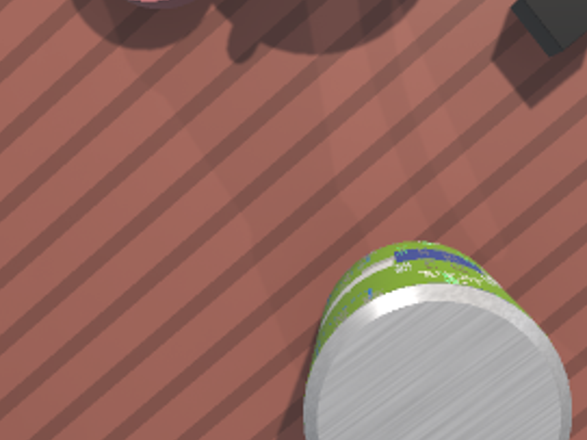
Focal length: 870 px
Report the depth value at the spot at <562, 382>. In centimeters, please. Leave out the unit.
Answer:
22.9
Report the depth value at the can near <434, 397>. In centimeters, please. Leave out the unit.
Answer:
23.1
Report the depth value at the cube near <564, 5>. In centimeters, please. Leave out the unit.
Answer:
30.2
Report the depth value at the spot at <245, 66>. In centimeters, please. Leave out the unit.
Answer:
33.7
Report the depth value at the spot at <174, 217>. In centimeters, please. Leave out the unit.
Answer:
34.4
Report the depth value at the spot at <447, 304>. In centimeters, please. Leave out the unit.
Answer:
22.8
